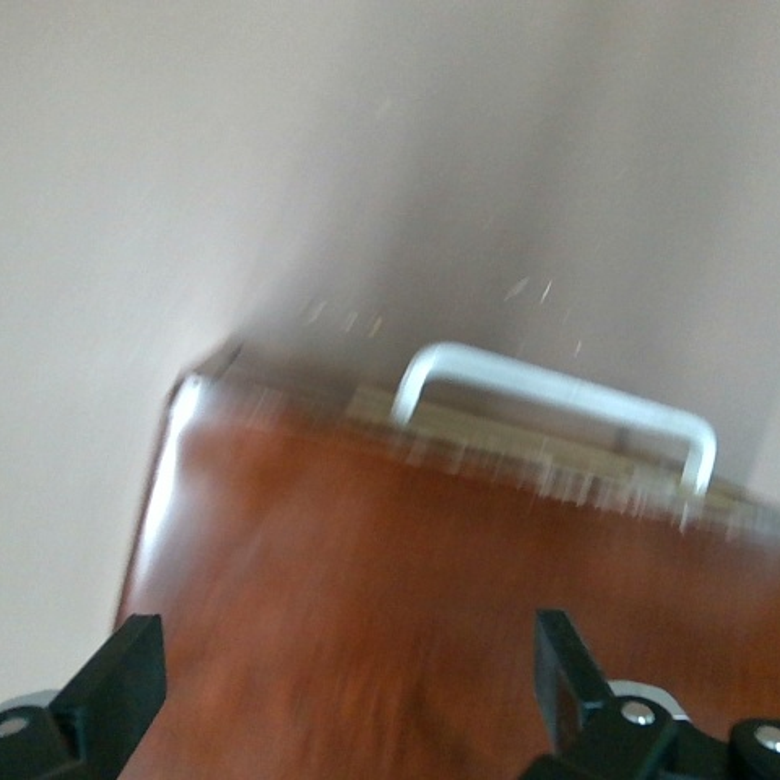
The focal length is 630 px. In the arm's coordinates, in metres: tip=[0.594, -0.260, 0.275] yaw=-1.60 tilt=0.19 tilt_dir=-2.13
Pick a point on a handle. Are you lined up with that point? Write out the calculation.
Handle: pixel (463, 364)
Spot straight below the gripper: (333, 532)
Error right in the image ≈ 0.071 m
Error up in the image ≈ 0.050 m
Image right, in the arm's axes = (cos(yaw), sin(yaw)) = (cos(-1.60), sin(-1.60)) = (-0.029, -1.000)
Image up, in the arm's axes = (-sin(yaw), cos(yaw)) = (1.000, -0.029)
Move = error right × image right + error up × image up = 0.071 × (-0.029, -1.000) + 0.050 × (1.000, -0.029) = (0.048, -0.072) m
Target = tip + move = (0.594, -0.260) + (0.048, -0.072) = (0.642, -0.332) m
Distance to move = √(0.048² + (-0.072)²) = 0.087 m
Lined up (within 0.02 m)? 0.087 ≥ 0.02, so no
